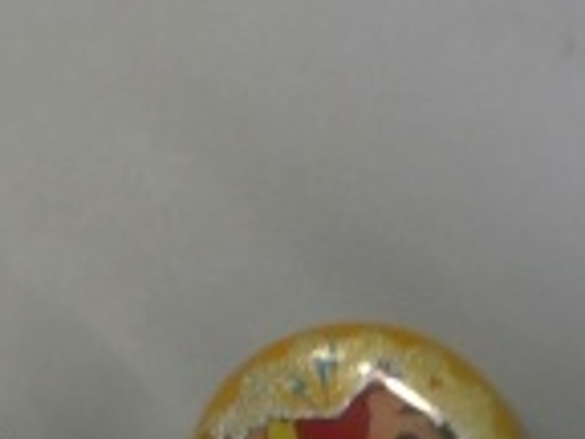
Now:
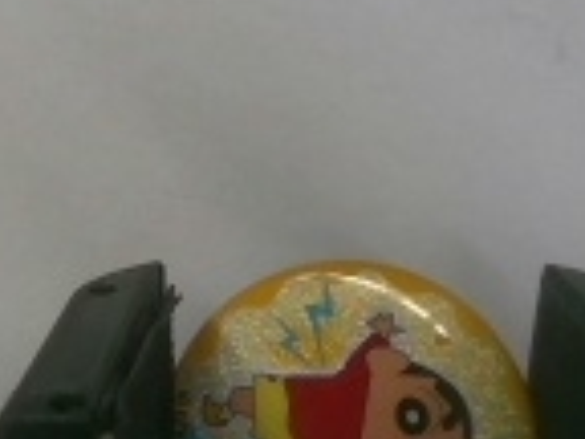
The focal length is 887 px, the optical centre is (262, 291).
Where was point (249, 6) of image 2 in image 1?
[258, 35]
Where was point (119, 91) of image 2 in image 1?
[133, 124]
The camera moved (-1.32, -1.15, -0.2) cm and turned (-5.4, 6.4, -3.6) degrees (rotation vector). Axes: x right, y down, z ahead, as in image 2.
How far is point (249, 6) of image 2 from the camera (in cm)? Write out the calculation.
Match in image 1: (258, 35)
Lens distortion: small
Without the rotation = (258, 35) rotated by (5.4, -6.4, 3.6) degrees = (176, -63)
Disparity in x = 176 - 249 = -73 px
Pixels from centre = 176 - 262 = -86 px
Depth = (focal length * move right - pixels from centre * move ahead) / disparity = (887 * (-1.32) - (-86) * (-0.2)) / (-73) = (-1170.84 - 17.2) / (-73) = -1188.04 / (-73) = 16.3 cm
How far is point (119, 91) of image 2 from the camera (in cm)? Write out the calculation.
Match in image 1: (133, 124)
Lens distortion: small
Without the rotation = (133, 124) rotated by (5.4, -6.4, 3.6) degrees = (39, 19)
Disparity in x = 39 - 119 = -80 px
Pixels from centre = 39 - 262 = -223 px
Depth = (focal length * move right - pixels from centre * move ahead) / disparity = (887 * (-1.32) - (-223) * (-0.2)) / (-80) = (-1170.84 - 44.6) / (-80) = -1215.44 / (-80) = 15.2 cm
